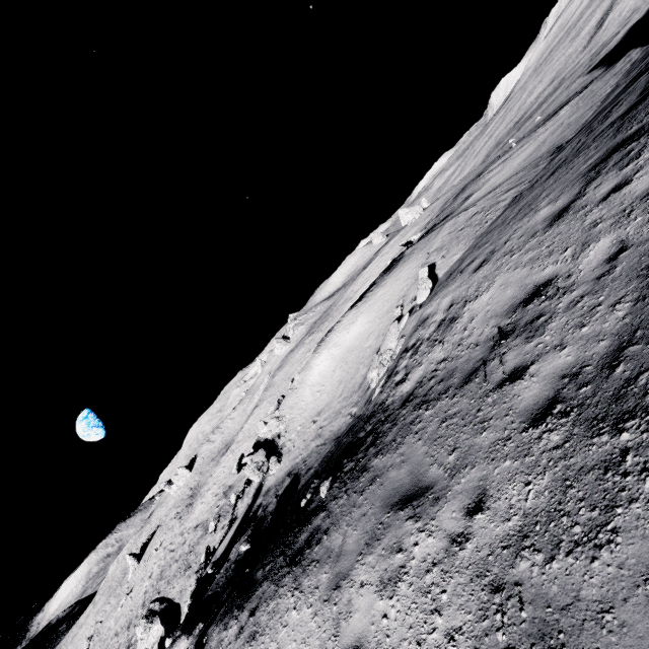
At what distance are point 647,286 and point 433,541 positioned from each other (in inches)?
154

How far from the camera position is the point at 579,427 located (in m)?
3.25

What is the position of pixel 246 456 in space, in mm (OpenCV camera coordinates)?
(-4430, 7557, 18531)

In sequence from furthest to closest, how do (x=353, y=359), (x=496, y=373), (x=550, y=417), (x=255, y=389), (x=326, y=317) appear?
1. (x=255, y=389)
2. (x=326, y=317)
3. (x=353, y=359)
4. (x=496, y=373)
5. (x=550, y=417)

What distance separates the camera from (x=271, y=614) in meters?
6.03

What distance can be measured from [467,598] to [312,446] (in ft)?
40.0

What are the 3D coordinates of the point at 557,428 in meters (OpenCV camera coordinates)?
(2.51, 1.12, 3.49)

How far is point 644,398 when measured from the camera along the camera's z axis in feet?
9.16

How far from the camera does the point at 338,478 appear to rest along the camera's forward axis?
26.3 ft

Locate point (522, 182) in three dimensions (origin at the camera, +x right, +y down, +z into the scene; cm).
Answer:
(753, -541, 1233)

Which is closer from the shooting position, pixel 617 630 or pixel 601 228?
pixel 617 630

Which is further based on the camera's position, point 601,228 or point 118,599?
point 118,599

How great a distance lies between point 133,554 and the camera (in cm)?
5006

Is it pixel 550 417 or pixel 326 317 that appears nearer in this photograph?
pixel 550 417

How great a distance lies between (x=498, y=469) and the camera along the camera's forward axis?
380 centimetres

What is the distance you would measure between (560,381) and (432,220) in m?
24.6

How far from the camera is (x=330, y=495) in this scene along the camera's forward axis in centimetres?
766

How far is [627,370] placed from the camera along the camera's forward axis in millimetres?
3182

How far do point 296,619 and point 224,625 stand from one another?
359cm

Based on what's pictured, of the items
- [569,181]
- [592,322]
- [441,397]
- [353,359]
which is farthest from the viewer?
[353,359]

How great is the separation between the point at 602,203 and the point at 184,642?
13.0 metres

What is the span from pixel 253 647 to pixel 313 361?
1614 cm

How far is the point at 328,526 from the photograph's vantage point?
6.54 m
